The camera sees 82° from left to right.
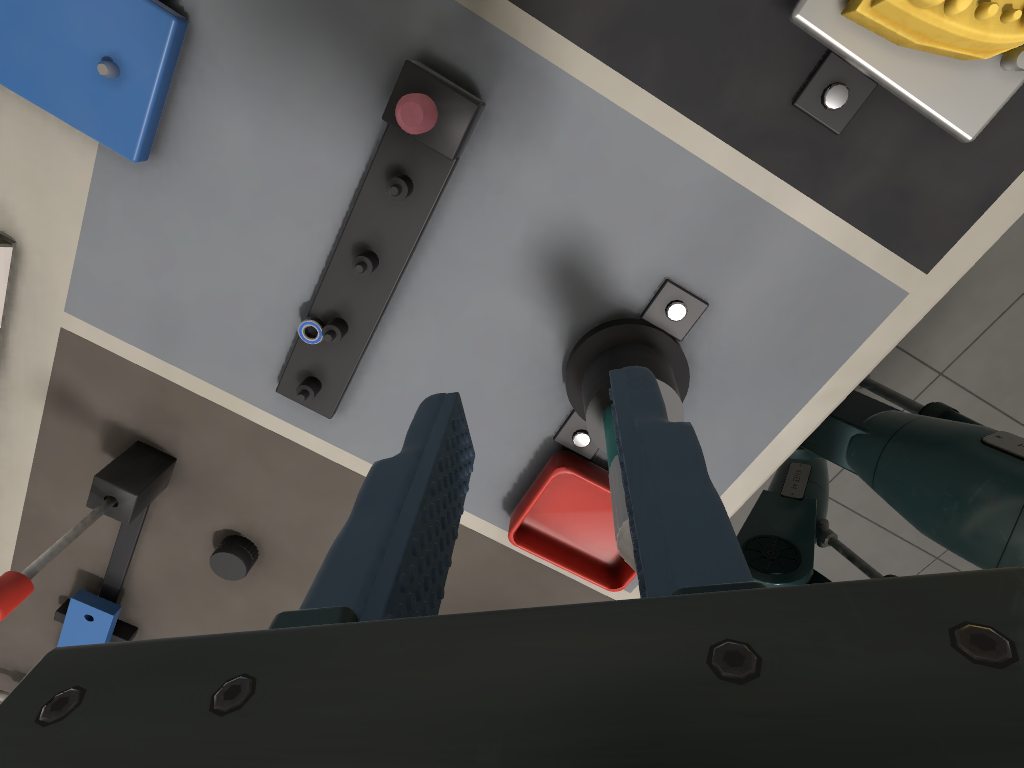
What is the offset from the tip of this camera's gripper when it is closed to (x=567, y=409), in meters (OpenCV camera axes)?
(0.022, 0.005, 0.156)

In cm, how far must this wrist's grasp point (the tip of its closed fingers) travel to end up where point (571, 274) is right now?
13.9

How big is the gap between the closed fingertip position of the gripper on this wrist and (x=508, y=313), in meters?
0.142

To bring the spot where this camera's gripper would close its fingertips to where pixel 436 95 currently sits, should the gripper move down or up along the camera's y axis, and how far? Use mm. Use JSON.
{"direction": "up", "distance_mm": 119}

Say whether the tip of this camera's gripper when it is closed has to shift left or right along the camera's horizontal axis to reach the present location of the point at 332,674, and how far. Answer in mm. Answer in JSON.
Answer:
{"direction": "left", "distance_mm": 26}

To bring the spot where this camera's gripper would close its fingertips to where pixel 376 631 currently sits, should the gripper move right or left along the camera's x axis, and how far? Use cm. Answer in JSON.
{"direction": "left", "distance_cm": 2.2}

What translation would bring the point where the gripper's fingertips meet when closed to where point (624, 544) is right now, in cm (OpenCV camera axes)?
(2.8, 4.2, 3.2)

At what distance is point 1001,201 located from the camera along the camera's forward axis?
9.77 inches

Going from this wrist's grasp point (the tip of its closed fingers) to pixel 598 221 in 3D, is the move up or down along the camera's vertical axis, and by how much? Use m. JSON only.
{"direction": "up", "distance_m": 0.080}

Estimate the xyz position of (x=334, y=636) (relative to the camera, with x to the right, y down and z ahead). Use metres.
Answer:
(-0.020, 0.028, 0.066)

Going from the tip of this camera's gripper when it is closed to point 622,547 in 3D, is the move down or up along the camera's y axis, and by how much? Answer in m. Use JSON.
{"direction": "down", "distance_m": 0.043}

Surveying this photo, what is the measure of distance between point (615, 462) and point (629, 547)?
4.0cm

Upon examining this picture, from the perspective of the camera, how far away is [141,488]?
316mm

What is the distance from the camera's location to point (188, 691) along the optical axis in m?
0.063

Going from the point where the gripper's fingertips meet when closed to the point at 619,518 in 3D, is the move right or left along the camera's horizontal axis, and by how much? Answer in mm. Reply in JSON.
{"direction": "right", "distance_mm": 27}

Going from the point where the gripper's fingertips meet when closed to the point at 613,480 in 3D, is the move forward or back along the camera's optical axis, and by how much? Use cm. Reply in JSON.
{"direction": "forward", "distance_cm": 5.7}

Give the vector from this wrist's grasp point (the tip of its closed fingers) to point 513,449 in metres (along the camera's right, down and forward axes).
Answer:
(-0.006, 0.028, 0.170)

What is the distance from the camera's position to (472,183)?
262 millimetres
